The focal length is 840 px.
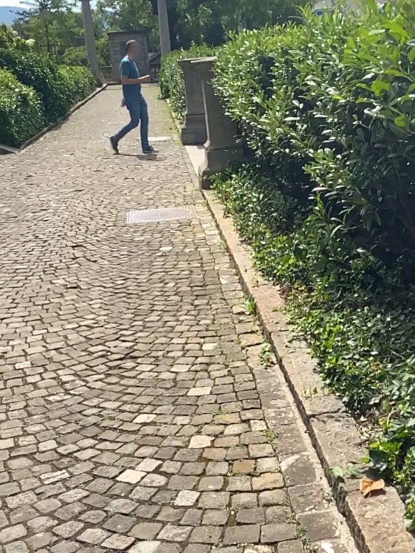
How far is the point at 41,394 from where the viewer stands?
3.74m

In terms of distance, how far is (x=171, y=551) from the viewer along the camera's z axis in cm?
245

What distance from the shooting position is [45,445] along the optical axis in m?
3.22

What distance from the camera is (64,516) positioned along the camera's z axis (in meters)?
2.71
